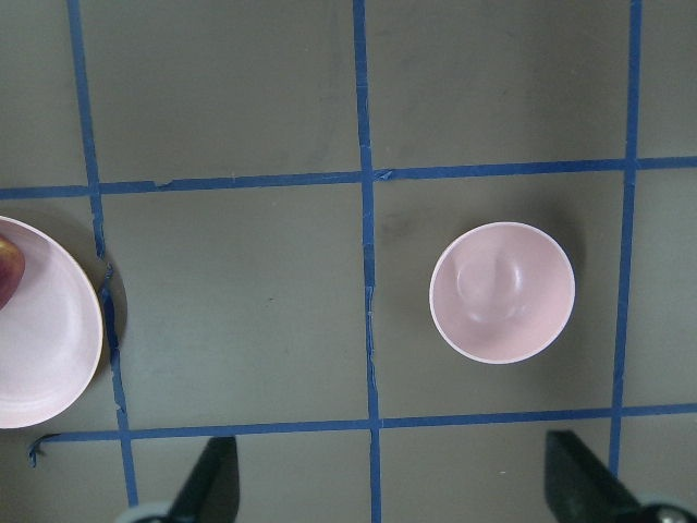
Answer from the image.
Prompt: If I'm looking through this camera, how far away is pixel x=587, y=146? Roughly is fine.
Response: 44 cm

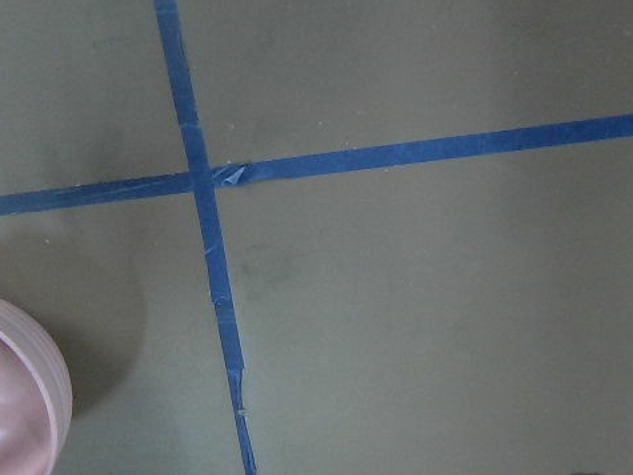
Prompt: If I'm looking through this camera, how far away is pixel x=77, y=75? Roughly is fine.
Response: 29 cm

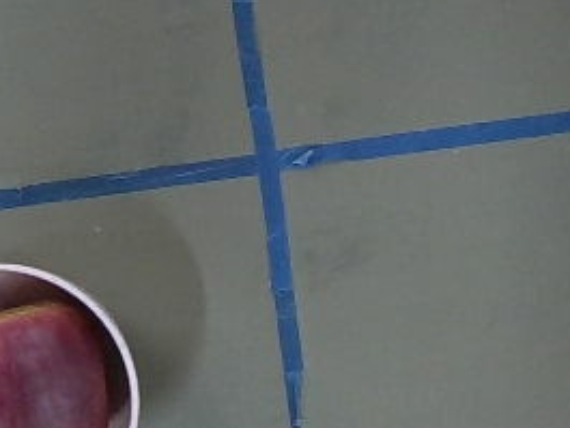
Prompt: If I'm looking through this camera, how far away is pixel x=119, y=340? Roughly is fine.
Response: 43 cm

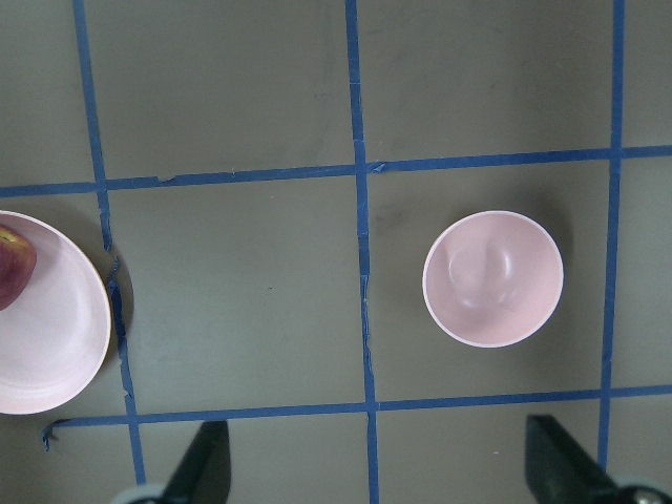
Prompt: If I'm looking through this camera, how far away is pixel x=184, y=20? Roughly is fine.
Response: 43 cm

